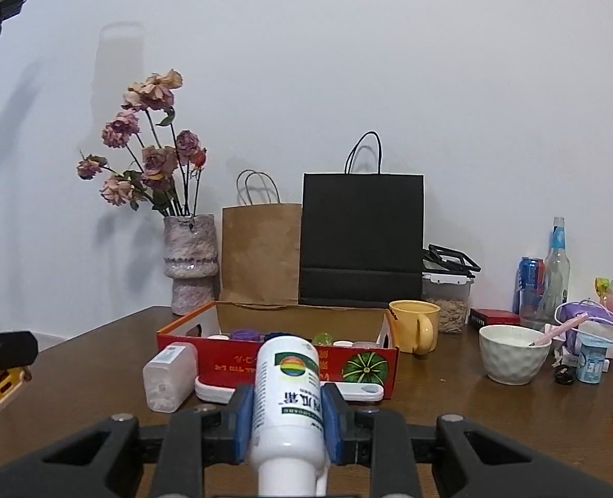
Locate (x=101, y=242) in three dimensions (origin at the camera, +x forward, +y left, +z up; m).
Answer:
(1.064, 0.626, 0.036)

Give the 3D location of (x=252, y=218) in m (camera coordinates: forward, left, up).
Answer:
(0.897, 0.125, 0.072)

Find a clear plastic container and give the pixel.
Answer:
(168, 376)

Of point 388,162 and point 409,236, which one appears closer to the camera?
point 409,236

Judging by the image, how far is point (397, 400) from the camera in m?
0.461

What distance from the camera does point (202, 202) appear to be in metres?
0.979

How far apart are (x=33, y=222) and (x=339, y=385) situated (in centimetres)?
125.0

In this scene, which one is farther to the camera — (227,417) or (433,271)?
(433,271)

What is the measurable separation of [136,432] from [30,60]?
1.681 m

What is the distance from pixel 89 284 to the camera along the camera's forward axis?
1086mm

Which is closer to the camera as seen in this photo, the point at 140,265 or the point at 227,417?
the point at 227,417

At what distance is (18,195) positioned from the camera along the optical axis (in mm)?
1144

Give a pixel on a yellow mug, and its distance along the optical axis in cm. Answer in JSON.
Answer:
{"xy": [414, 327], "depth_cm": 63.5}

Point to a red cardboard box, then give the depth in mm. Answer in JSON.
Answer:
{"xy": [226, 366], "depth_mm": 487}

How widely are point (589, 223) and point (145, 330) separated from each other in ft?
3.548

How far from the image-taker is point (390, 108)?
2.831 ft

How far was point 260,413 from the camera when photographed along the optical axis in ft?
0.396

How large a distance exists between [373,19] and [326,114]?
298mm

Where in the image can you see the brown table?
[492,420]

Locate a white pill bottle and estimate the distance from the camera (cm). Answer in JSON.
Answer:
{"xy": [286, 401], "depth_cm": 12.3}

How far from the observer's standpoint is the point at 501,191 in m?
0.820

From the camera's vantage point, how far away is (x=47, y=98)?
108.7 centimetres

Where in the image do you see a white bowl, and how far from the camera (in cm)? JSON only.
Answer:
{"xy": [512, 352], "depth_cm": 47.1}
